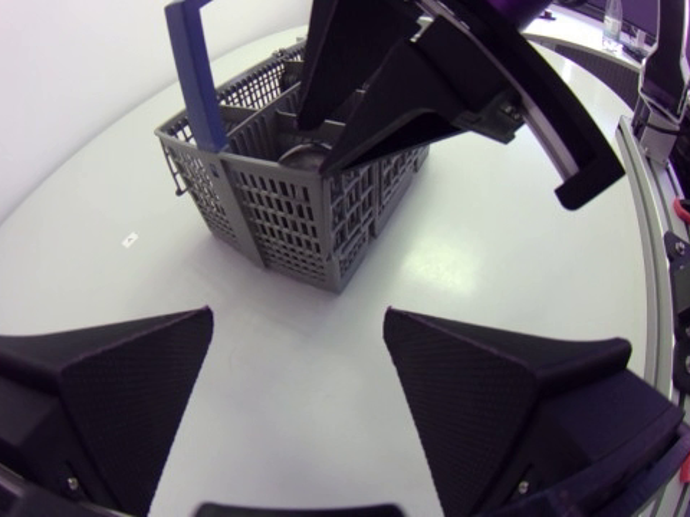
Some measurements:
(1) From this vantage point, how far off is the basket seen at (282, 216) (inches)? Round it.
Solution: ~7 inches.
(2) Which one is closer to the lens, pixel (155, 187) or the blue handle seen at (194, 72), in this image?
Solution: The blue handle seen at (194, 72).
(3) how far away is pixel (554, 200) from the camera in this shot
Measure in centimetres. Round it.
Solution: ~29 centimetres.
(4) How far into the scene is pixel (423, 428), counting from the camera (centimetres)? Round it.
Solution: ~9 centimetres.
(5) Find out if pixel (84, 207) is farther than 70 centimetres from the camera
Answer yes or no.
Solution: No.
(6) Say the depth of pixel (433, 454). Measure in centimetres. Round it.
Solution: ~9 centimetres.
